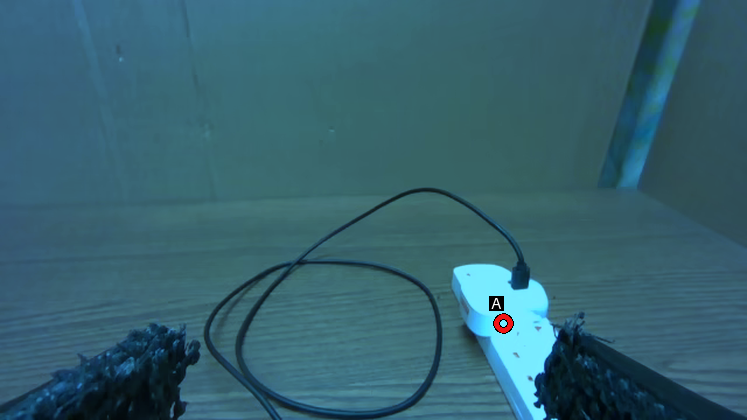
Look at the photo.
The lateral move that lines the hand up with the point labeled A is 107 mm to the right.
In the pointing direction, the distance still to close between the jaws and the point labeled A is 169 mm.
